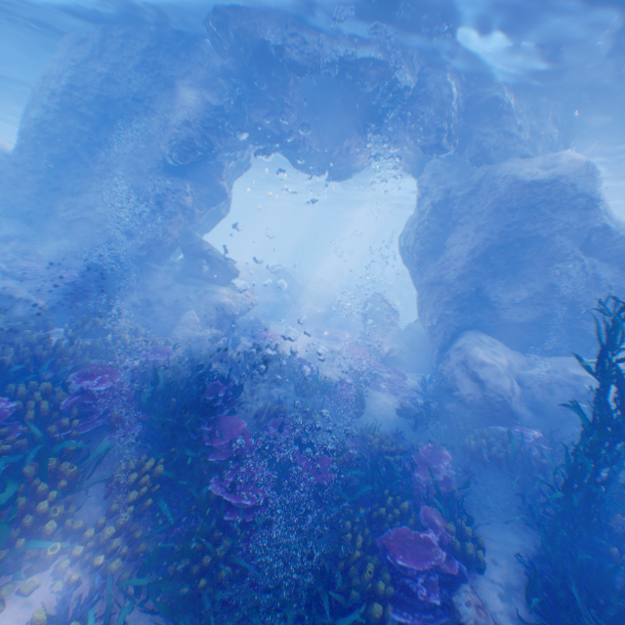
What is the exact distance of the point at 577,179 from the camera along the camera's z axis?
33.7 feet

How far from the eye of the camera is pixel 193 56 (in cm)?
1211

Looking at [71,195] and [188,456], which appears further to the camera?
[71,195]

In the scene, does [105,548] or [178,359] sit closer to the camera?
[105,548]

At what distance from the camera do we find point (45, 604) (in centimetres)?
376

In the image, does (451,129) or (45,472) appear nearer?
(45,472)

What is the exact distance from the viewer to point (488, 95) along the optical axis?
1148 centimetres

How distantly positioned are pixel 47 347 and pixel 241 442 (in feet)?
19.1

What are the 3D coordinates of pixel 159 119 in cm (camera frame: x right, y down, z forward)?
(-621, -784, 1270)

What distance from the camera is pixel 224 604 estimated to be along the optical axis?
15.8 ft

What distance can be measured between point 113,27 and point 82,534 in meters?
16.5

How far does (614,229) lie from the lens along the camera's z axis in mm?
10094

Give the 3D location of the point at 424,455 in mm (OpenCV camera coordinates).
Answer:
(3114, 3984, 8703)

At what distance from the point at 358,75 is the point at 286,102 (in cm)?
307

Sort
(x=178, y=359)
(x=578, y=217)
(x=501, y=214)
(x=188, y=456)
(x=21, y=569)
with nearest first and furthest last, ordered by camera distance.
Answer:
(x=21, y=569)
(x=188, y=456)
(x=178, y=359)
(x=578, y=217)
(x=501, y=214)

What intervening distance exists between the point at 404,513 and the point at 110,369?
7198 millimetres

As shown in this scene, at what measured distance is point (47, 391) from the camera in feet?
19.8

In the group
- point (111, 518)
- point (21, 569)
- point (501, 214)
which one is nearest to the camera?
point (21, 569)

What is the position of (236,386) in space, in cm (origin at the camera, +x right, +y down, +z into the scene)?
(-223, 218, 922)

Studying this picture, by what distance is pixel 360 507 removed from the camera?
22.6ft

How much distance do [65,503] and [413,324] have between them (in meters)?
16.5

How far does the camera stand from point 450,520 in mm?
6949

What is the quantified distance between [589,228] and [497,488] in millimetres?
8777
